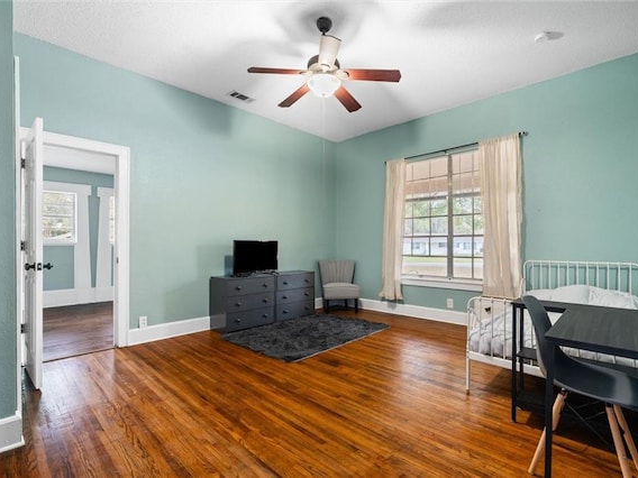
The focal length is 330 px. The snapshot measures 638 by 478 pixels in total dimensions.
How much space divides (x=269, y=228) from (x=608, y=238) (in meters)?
4.22

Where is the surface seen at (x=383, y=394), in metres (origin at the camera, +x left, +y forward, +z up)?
(-0.49, 2.52, -1.19)

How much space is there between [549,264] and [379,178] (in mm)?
2756

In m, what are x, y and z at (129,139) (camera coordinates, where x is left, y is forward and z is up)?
(2.12, 3.71, 1.11)

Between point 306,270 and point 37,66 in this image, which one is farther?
point 306,270

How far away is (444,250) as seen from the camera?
4902 mm

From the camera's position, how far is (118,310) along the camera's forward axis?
3.58m

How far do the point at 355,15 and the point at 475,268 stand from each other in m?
3.47

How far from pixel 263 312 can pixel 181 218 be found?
5.32 ft

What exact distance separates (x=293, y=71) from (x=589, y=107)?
3293 millimetres

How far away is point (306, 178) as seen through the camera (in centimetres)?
582

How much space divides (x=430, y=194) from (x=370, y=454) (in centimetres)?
400

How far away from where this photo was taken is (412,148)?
203 inches

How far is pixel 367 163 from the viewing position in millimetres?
5786

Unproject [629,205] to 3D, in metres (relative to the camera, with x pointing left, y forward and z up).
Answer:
(-3.19, 3.39, 0.34)

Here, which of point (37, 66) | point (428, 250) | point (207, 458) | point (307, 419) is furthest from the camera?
point (428, 250)

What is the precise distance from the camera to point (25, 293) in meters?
2.97

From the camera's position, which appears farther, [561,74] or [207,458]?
[561,74]

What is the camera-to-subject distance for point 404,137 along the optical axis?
527 centimetres

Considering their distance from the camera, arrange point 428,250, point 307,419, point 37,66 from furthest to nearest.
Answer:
1. point 428,250
2. point 37,66
3. point 307,419

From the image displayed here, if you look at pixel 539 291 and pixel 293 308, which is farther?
pixel 293 308

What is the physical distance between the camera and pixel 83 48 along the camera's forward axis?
10.7 feet

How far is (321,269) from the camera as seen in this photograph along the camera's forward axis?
19.0 ft
